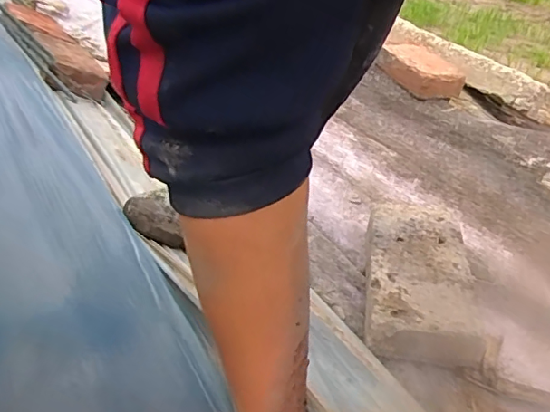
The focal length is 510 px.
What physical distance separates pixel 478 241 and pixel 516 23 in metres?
1.74

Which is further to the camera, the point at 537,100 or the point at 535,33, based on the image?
the point at 535,33

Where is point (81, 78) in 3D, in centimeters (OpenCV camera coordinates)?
(-36.1, -23.8, 94.4)

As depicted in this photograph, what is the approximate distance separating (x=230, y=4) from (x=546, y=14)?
8.056ft

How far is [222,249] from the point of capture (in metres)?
0.26

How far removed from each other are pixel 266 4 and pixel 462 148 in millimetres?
840

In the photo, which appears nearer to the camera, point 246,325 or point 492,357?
point 246,325

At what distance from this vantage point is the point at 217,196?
0.24 metres

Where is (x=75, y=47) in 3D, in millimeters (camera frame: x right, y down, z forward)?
(-438, -349, 1115)

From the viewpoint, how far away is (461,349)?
0.50 metres

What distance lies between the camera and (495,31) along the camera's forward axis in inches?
80.30

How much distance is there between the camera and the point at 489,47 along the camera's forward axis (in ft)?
6.47

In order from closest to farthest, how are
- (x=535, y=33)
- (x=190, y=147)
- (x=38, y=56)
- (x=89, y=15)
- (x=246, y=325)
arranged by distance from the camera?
(x=190, y=147)
(x=246, y=325)
(x=38, y=56)
(x=89, y=15)
(x=535, y=33)

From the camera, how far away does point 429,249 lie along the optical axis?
599mm

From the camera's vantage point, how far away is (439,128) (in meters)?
1.02

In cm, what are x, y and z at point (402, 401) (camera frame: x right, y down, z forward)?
(11.4, 17.4, 44.9)

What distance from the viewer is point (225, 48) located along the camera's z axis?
0.19 meters

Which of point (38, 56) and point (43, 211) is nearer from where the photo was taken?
point (38, 56)

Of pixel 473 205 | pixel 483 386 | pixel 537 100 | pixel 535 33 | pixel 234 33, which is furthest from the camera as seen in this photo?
pixel 535 33

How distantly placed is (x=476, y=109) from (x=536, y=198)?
1.178 ft

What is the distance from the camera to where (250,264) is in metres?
0.27

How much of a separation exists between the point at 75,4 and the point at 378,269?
4.445 feet

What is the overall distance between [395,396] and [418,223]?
0.26m
